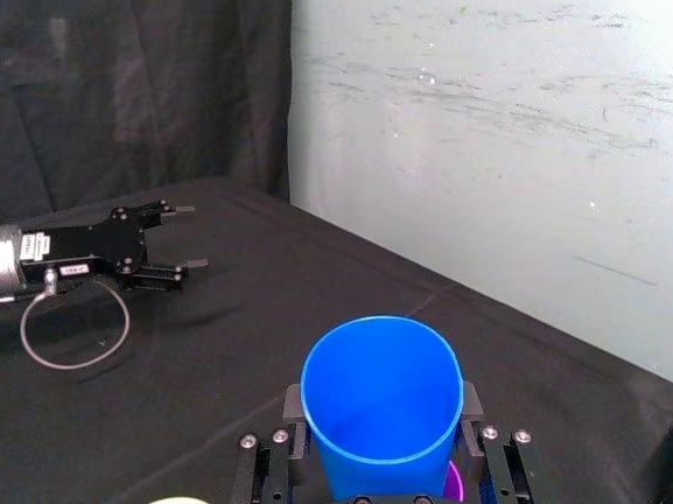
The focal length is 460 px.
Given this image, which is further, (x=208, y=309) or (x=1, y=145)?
(x=1, y=145)

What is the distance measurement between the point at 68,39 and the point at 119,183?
0.772 ft

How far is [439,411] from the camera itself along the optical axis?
181 mm

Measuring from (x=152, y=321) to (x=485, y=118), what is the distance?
1.913 ft

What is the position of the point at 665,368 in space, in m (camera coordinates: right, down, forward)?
(0.472, 0.167, 0.634)

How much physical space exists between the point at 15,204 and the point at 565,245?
85.7 cm

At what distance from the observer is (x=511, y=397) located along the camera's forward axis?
0.39m

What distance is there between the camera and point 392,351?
0.18 meters

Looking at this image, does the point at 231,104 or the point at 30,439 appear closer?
the point at 30,439

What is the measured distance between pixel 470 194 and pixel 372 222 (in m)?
0.29

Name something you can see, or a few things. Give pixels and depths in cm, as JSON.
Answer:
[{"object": "blue cup", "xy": [381, 382], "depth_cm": 18.8}]

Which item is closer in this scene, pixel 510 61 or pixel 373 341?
pixel 373 341

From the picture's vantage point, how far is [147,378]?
0.42 metres

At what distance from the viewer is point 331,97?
1.03 metres

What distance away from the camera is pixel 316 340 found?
460 mm

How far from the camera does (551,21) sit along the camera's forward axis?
2.034 feet

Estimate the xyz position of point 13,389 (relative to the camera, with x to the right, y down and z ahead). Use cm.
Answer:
(-28.4, 12.1, 40.9)

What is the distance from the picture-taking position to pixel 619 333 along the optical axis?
2.202 ft
